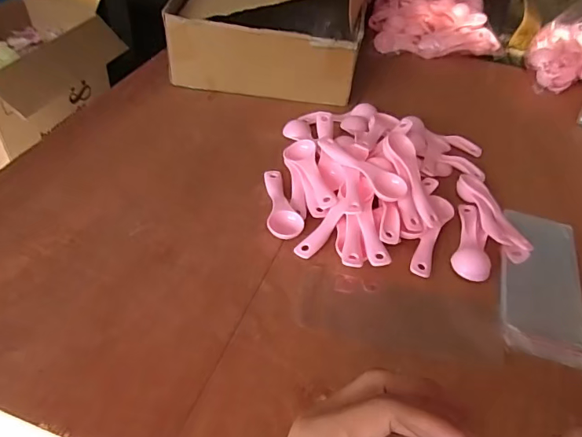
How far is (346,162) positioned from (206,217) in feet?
0.53

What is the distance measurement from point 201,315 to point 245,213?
0.453ft

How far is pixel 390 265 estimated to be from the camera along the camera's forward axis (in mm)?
442

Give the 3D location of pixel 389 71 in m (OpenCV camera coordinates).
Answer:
(0.171, -0.252, 0.805)

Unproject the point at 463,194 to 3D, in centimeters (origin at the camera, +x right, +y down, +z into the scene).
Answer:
(19.3, -2.6, 51.4)

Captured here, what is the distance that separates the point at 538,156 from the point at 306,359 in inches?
17.72

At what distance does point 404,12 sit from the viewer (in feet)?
2.83

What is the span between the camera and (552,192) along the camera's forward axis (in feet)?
1.79

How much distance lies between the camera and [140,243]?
17.86 inches

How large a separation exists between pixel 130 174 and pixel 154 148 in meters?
0.06

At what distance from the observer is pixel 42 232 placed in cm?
45.0

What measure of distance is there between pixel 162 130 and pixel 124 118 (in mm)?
57

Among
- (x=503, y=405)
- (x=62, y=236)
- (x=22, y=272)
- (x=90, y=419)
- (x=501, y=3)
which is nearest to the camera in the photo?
(x=90, y=419)

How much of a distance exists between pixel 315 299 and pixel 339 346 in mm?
52

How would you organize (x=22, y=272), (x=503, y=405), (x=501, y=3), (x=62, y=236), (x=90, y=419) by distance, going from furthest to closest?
(x=501, y=3)
(x=62, y=236)
(x=22, y=272)
(x=503, y=405)
(x=90, y=419)

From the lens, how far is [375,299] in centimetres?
41.2

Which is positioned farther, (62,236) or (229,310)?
(62,236)

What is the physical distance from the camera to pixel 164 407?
0.33m

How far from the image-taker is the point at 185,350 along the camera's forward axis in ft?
1.18

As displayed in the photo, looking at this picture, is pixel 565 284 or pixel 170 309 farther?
pixel 565 284

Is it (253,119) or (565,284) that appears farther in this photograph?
(253,119)

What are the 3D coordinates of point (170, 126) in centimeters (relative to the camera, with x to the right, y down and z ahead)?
(-16.0, -12.1, 61.9)

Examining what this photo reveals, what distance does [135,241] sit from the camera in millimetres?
454
